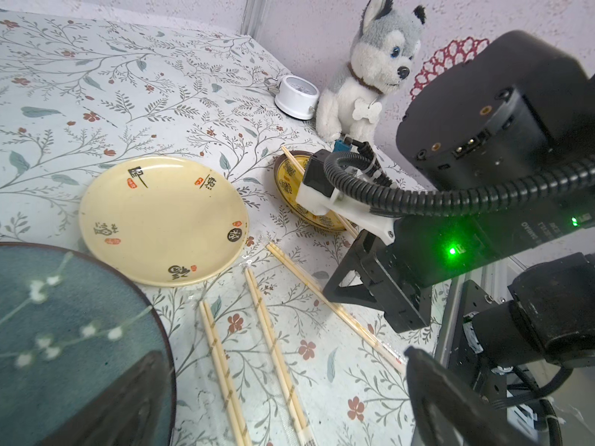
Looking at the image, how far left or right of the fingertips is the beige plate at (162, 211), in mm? 132mm to the left.
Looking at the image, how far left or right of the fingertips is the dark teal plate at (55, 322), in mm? 155mm to the left.
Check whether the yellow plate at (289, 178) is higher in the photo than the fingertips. Yes.
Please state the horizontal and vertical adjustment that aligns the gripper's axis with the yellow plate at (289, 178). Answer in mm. 6mm to the left, 30mm down.
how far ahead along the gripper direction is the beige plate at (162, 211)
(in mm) 169mm.
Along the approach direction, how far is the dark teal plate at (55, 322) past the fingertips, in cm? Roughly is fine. 6cm.
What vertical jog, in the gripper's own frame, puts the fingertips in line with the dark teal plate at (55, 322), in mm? 42mm down.
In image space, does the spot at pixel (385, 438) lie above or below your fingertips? Below.
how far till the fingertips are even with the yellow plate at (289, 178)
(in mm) 301mm.
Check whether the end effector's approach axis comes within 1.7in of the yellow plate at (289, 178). Yes.
